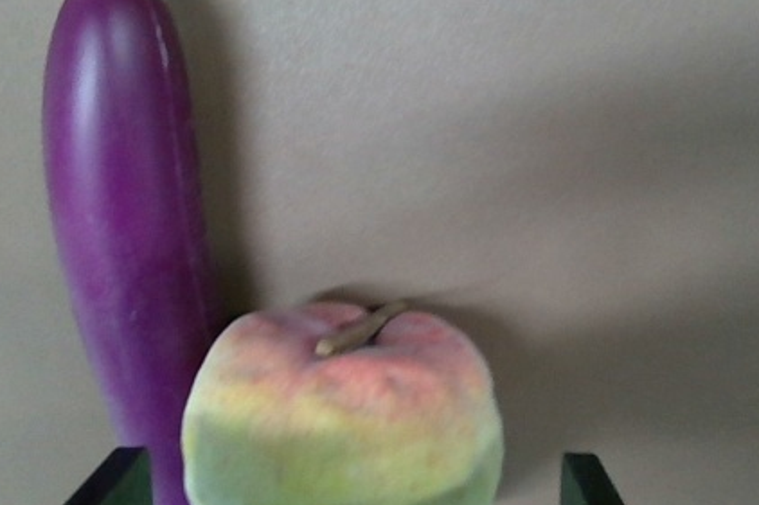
lateral move to align with the eggplant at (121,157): Left: 60mm
Tool tip up/down in camera frame to the eggplant: Up
